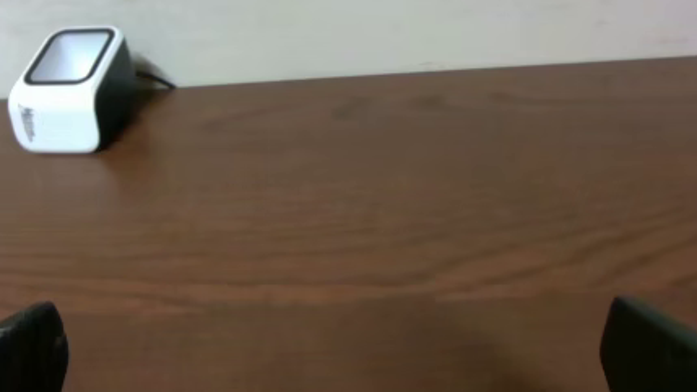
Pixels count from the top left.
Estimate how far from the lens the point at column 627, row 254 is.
343 mm

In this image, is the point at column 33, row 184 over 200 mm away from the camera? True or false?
true

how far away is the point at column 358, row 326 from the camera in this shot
306 mm

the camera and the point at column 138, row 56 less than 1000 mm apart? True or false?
true

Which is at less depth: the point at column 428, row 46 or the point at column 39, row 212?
the point at column 39, row 212

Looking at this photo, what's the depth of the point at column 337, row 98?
551 mm

